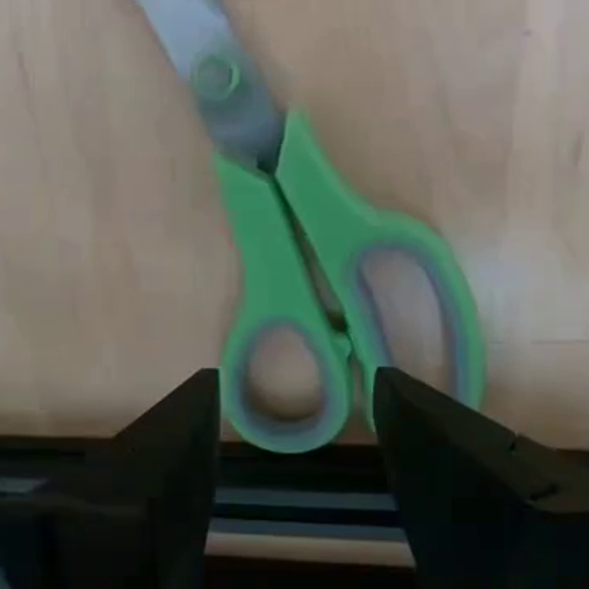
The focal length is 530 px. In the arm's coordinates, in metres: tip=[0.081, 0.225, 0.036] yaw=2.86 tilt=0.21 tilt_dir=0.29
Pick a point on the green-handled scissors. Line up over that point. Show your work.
Green-handled scissors: pixel (267, 270)
Where the gripper would land: (308, 304)
Error right in the image ≈ -0.011 m
Error up in the image ≈ 0.008 m
Image right, in the arm's axes = (cos(yaw), sin(yaw)) = (cos(2.86), sin(2.86)) = (-0.961, 0.278)
Image up, in the arm's axes = (-sin(yaw), cos(yaw)) = (-0.278, -0.961)
Move = error right · image right + error up · image up = -0.011 · (-0.961, 0.278) + 0.008 · (-0.278, -0.961) = (0.008, -0.011) m
Goal = tip + move = (0.081, 0.225) + (0.008, -0.011) = (0.089, 0.214) m
Distance to move = √(0.008² + (-0.011)²) = 0.014 m
Lined up before moving (within 0.02 m)? 0.014 < 0.02, so yes
